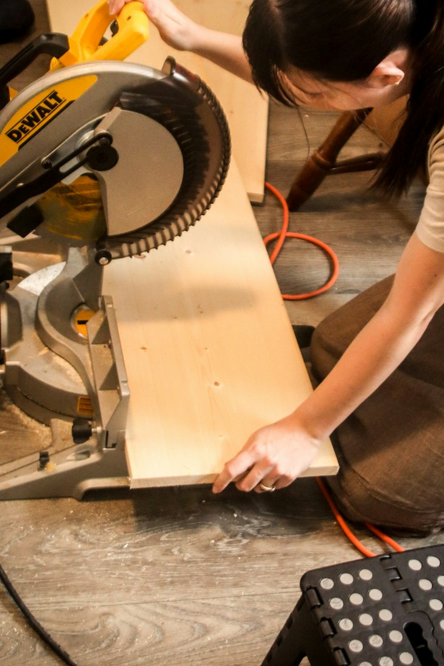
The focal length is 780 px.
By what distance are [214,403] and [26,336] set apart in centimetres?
37

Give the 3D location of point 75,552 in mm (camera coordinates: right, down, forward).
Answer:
(-240, 360, 1294)

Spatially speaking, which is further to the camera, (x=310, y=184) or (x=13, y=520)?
(x=310, y=184)

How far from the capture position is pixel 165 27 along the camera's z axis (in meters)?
1.28

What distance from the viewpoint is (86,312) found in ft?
4.66

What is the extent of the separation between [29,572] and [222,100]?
4.24 ft

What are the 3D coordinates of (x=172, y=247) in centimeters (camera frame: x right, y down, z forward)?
(-10, -17, 154)

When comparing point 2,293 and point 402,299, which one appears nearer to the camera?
point 402,299

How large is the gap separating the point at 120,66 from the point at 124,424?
0.52 meters

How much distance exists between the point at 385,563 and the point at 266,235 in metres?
1.02

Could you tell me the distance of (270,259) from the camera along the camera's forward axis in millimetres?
1842

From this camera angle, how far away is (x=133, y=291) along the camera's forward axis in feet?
4.77

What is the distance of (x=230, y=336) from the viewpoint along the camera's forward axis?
1.41 metres

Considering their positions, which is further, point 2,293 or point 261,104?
point 261,104

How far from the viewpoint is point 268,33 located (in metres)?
0.95

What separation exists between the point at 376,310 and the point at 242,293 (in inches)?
10.4

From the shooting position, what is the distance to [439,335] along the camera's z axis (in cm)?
142

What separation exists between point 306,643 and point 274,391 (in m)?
0.44

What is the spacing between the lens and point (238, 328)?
1425 mm

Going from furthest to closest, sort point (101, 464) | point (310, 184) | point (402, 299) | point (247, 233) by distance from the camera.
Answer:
point (310, 184)
point (247, 233)
point (101, 464)
point (402, 299)

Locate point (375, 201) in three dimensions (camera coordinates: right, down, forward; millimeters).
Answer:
(410, -352, 2079)

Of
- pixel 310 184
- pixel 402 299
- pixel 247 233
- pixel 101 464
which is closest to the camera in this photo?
pixel 402 299

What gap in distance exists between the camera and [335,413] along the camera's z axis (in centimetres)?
119
